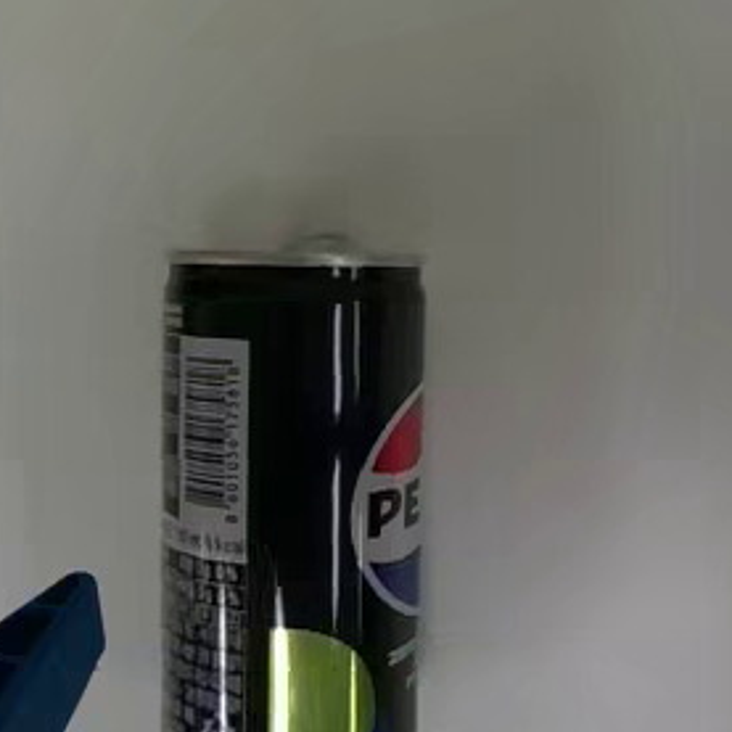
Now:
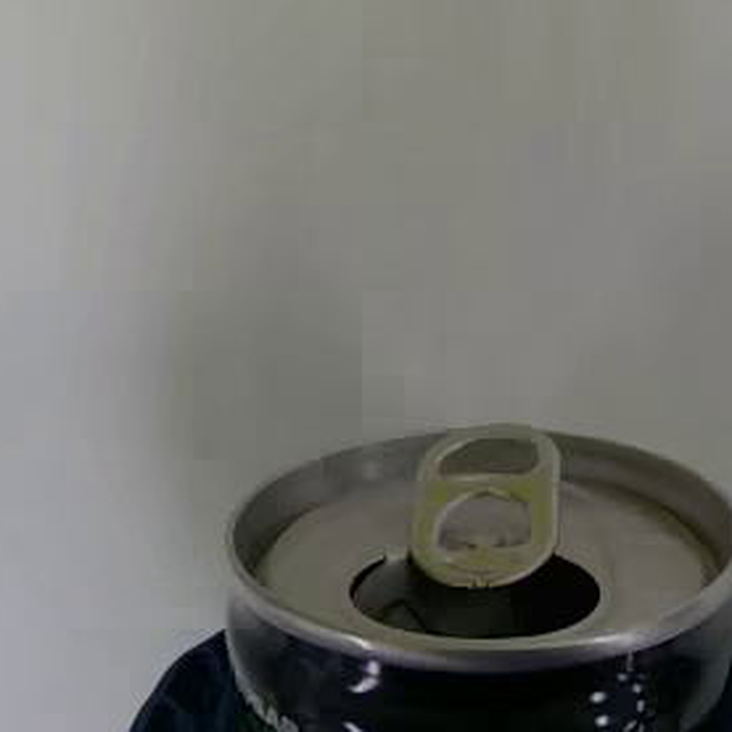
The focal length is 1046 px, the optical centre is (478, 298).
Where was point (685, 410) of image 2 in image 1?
[448, 284]
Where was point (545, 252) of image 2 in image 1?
[349, 180]
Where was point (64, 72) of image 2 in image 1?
[16, 68]
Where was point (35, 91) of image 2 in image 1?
out of view
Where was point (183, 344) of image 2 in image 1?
[104, 255]
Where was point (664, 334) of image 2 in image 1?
[432, 232]
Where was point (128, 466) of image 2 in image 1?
[67, 343]
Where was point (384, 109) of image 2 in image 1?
[237, 86]
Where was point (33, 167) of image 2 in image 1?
out of view
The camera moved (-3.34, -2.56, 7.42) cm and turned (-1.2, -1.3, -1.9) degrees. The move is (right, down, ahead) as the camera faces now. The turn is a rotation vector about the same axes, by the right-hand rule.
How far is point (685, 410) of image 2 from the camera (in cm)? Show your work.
Match in image 1: (448, 284)
Lens distortion: small
Corrected for the turn = (448, 284) rotated by (1.2, 1.3, 1.9) degrees = (473, 261)
Disparity in x = 473 − 685 = -212 px
Pixels from centre = 473 − 478 = -5 px
Depth = (focal length × move right − pixels from centre × move ahead) / disparity = (1046 × (-3.34) − (-5) × 7.42) / (-212) = (-3493.64 − (-37.1)) / (-212) = -3456.54 / (-212) = 16.3 cm
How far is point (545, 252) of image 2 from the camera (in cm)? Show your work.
Match in image 1: (349, 180)
Lens distortion: small
Corrected for the turn = (349, 180) rotated by (1.2, 1.3, 1.9) degrees = (377, 154)
Disparity in x = 377 − 545 = -168 px
Pixels from centre = 377 − 478 = -101 px
Depth = (focal length × move right − pixels from centre × move ahead) / disparity = (1046 × (-3.34) − (-101) × 7.42) / (-168) = (-3493.64 − (-749.42)) / (-168) = -2744.22 / (-168) = 16.3 cm
